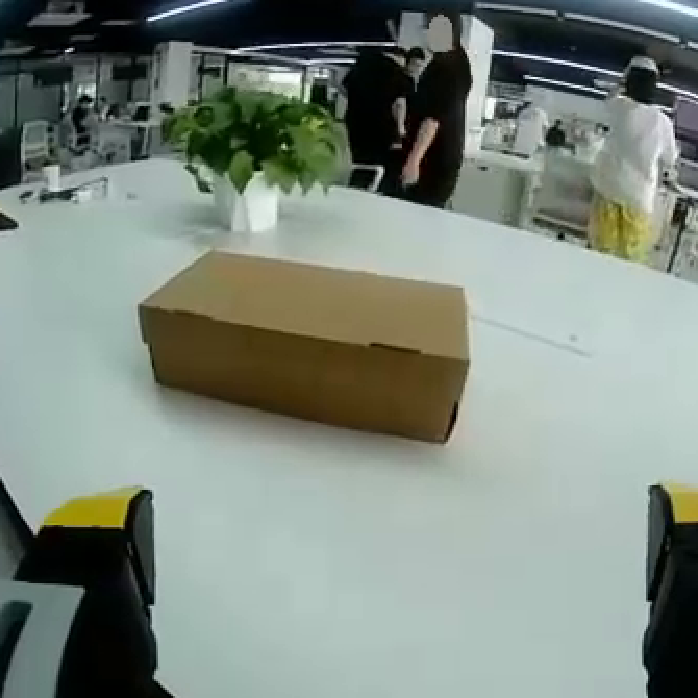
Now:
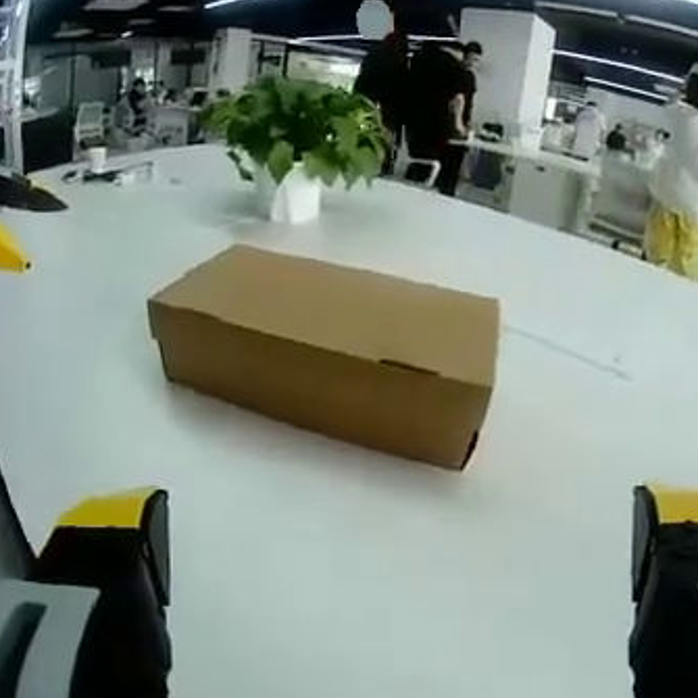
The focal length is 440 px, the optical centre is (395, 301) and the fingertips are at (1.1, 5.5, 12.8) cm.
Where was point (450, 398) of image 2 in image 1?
[431, 377]
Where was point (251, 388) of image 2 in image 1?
[239, 382]
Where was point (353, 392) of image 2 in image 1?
[338, 377]
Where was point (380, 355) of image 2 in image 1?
[368, 339]
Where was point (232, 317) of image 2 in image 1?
[223, 316]
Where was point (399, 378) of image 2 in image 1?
[382, 361]
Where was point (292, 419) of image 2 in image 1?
[278, 408]
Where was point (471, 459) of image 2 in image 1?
[453, 432]
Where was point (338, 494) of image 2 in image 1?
[326, 475]
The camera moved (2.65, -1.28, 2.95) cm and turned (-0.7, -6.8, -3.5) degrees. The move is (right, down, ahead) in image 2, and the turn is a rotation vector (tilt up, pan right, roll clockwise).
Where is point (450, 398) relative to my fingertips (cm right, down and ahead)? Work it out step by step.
Same point in image 1: (431, 377)
Lens distortion: small
Corrected for the turn = (431, 377) rotated by (0.7, 6.8, 3.5) degrees = (480, 376)
Shift in x = 480 − 450 = 30 px
Pixels from centre = 480 − 395 = 85 px
Depth = (focal length × move right − pixels from centre × move ahead) / shift = (440 × 2.65 − 85 × 2.95) / 30 = (1166 − 250.75) / 30 = 915.25 / 30 = 30.5 cm
Right of the camera ≈ 3.9 cm
Down from the camera ≈ 6.9 cm
Offset = (right, down, depth) − fingertips = (3.9, 6.9, 30.5) − (1.1, 5.5, 12.8) = (2.8, 1.4, 17.7) cm
Is that point where the fingertips would close? no
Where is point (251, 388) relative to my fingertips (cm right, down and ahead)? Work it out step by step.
Same point in image 1: (239, 382)
Lens distortion: small
Corrected for the turn = (239, 382) rotated by (0.7, 6.8, 3.5) degrees = (292, 366)
Shift in x = 292 − 251 = 41 px
Pixels from centre = 292 − 395 = -103 px
Depth = (focal length × move right − pixels from centre × move ahead) / shift = (440 × 2.65 − (-103) × 2.95) / 41 = (1166 − (-303.85)) / 41 = 1469.85 / 41 = 35.8 cm
Right of the camera ≈ -12.4 cm
Down from the camera ≈ 7.5 cm
Offset = (right, down, depth) − fingertips = (-12.4, 7.5, 35.8) − (1.1, 5.5, 12.8) = (-13.5, 2.0, 23.0) cm
Is that point where the fingertips would close? no
